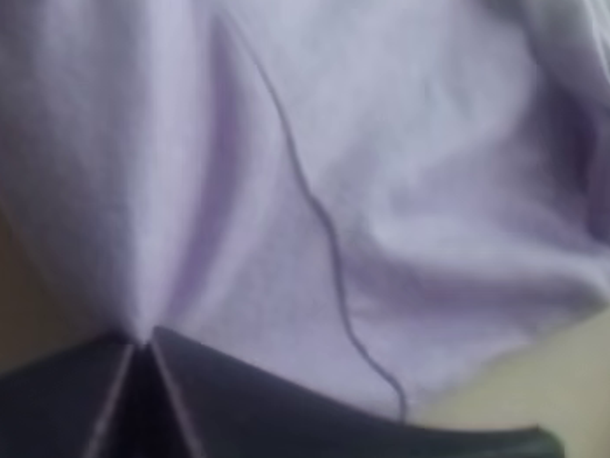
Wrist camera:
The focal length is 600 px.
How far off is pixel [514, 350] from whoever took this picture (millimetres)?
210
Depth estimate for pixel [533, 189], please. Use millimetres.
211
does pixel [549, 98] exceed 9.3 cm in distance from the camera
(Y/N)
Y
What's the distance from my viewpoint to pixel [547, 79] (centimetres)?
22.1
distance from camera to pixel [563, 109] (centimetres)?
22.1
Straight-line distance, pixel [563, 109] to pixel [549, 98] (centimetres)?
0.8
